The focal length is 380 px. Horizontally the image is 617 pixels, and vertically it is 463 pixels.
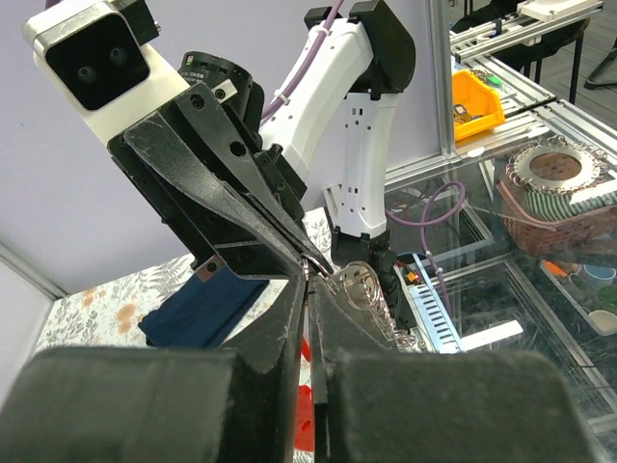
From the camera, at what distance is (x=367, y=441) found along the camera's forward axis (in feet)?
0.100

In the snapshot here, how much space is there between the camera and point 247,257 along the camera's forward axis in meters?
0.214

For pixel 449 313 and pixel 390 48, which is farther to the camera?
pixel 449 313

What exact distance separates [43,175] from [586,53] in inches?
121.62

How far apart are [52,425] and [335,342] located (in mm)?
59

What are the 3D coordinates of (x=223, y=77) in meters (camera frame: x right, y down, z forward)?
(-0.065, -0.117, 0.275)

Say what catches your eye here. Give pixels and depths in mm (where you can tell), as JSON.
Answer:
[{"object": "silvery keyring", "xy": [362, 285]}, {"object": "dark navy folded cloth", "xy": [198, 309], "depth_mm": 714}, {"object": "red tag", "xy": [307, 410]}]

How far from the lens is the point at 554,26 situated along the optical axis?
1.088 metres

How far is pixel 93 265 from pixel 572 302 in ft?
3.280

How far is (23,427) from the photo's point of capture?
3.1 centimetres

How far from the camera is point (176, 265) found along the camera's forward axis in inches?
34.24

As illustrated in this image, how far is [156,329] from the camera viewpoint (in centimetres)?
69.7

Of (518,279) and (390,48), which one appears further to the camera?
(518,279)

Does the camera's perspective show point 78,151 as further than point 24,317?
No

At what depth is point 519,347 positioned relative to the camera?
1.688 ft

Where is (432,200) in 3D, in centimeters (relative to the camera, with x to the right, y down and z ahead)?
(24.7, -7.4, 76.1)

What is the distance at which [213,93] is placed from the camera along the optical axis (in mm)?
216

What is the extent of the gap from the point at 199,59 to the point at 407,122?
1.994 feet
